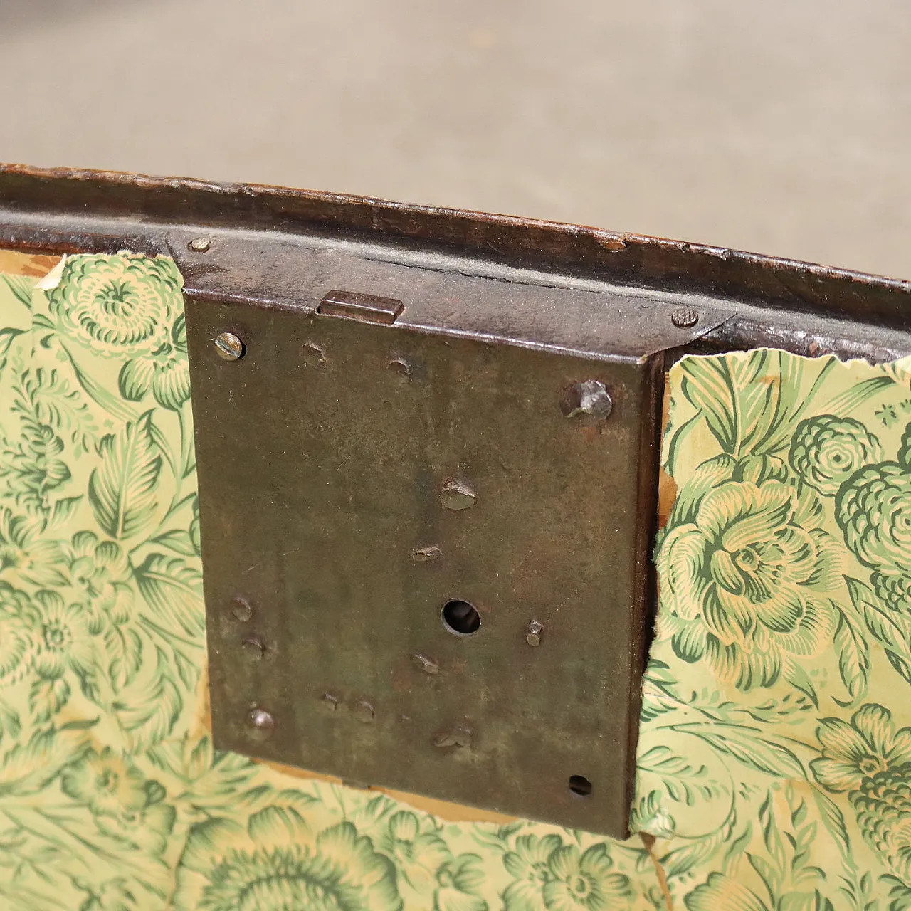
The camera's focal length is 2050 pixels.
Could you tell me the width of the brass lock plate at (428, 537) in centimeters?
10.0cm
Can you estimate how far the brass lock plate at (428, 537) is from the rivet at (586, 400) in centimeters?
5.3cm
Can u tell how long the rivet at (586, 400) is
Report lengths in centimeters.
1.0cm
